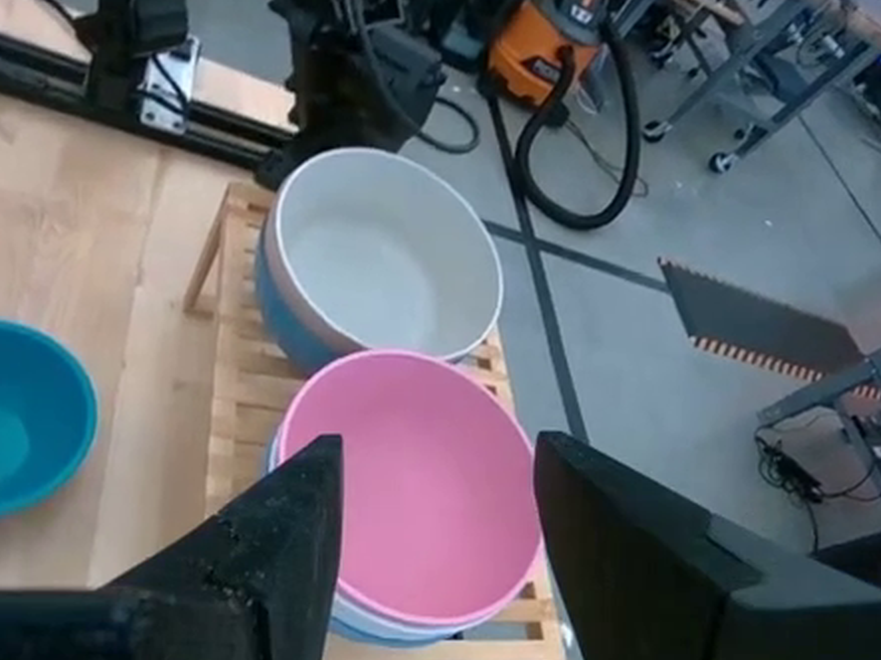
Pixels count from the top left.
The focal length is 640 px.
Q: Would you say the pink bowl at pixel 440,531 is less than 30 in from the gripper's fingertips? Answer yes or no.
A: Yes
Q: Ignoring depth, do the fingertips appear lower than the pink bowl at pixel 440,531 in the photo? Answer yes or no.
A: No
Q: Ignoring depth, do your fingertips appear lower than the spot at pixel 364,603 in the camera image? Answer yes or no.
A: No
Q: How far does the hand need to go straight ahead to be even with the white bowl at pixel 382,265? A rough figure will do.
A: 40 cm
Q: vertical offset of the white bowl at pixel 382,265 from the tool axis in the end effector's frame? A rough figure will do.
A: 6 cm down
